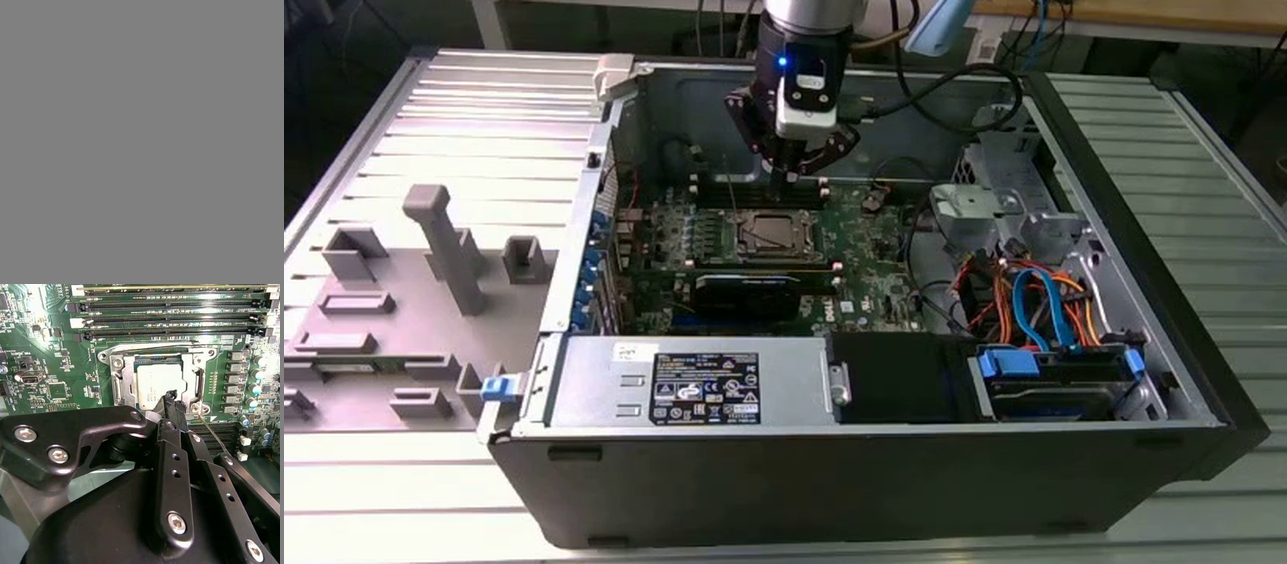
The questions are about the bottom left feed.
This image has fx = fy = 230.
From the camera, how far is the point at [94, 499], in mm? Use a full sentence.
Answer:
The range from the camera to the point at [94, 499] is 69 mm.
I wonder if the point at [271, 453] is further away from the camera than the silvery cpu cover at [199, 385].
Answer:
yes
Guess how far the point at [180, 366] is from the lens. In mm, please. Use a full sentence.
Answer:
The point at [180, 366] sits 199 mm from the camera.
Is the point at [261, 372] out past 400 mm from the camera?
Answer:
no
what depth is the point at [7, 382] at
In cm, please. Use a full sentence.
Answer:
The range from the camera to the point at [7, 382] is 21.0 cm.
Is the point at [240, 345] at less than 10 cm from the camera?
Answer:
no
